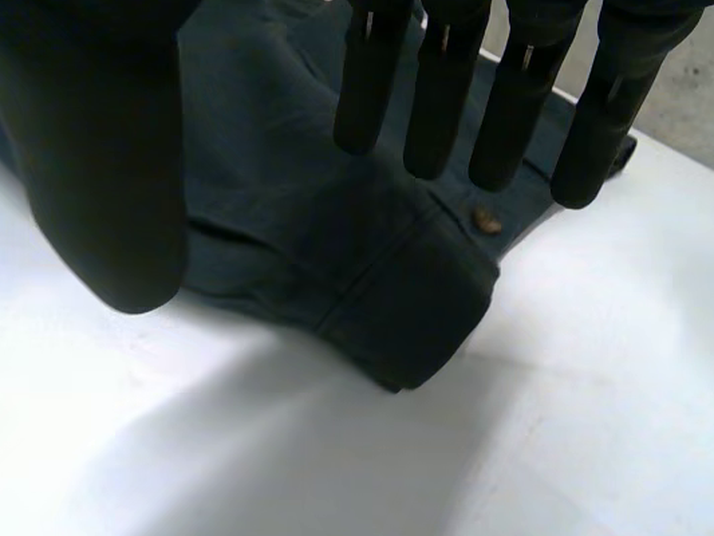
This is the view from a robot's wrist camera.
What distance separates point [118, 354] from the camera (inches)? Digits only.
6.9
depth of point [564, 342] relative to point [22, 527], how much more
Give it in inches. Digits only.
4.3
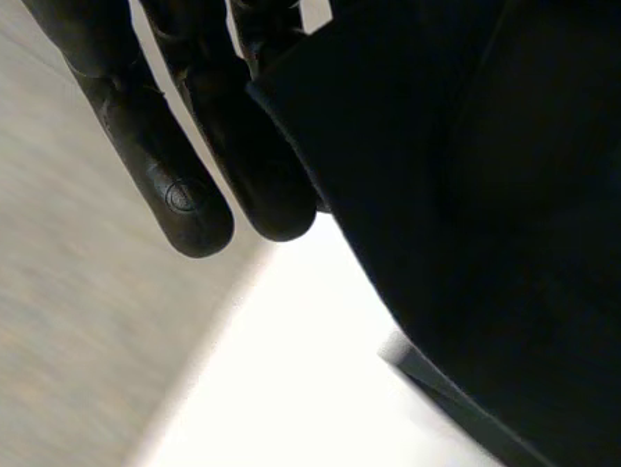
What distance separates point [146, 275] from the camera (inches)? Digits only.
25.5
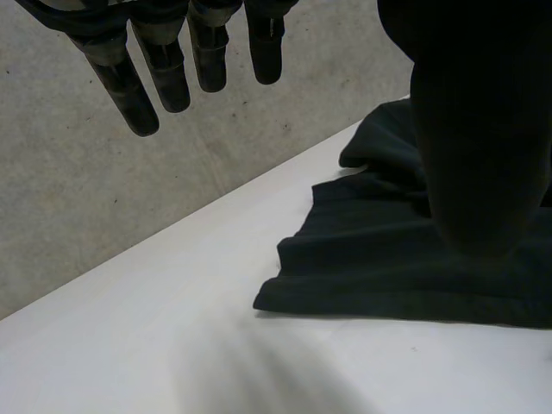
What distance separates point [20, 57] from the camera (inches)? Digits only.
22.4
